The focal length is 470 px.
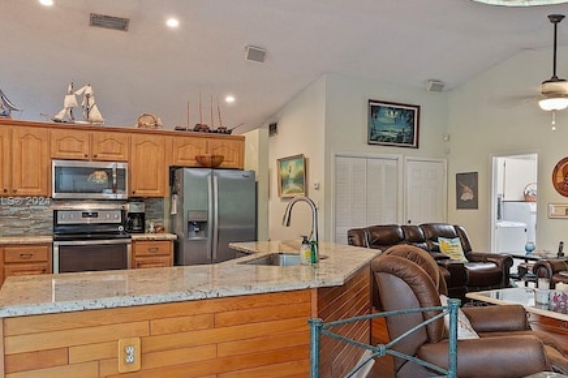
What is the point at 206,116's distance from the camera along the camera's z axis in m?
7.50

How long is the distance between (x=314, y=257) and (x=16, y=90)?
5.40 metres

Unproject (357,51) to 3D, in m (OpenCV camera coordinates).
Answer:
(0.94, -1.75, 5.97)

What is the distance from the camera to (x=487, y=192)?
6.93 metres

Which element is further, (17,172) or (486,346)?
(17,172)

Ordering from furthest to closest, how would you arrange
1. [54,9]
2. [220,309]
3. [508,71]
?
1. [508,71]
2. [54,9]
3. [220,309]

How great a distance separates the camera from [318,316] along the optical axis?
2345mm

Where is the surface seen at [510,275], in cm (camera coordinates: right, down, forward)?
(283, 109, 573)

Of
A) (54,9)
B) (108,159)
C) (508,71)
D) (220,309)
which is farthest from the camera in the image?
(508,71)

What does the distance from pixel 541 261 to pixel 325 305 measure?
379 cm

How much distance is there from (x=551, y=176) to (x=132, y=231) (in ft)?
18.1

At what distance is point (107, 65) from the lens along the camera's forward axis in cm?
590

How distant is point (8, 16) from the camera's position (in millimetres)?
4779

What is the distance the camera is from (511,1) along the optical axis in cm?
171

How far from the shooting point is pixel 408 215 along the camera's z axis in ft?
24.2

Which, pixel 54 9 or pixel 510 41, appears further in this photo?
pixel 510 41

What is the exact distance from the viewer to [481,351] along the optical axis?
88.5 inches

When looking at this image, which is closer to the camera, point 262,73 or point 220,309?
point 220,309

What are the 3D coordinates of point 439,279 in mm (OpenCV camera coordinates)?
(1043, 607, 3077)

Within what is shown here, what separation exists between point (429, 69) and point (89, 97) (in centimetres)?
456

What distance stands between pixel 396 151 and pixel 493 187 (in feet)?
4.98

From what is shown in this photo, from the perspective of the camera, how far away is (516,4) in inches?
68.1

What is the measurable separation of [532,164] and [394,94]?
308cm
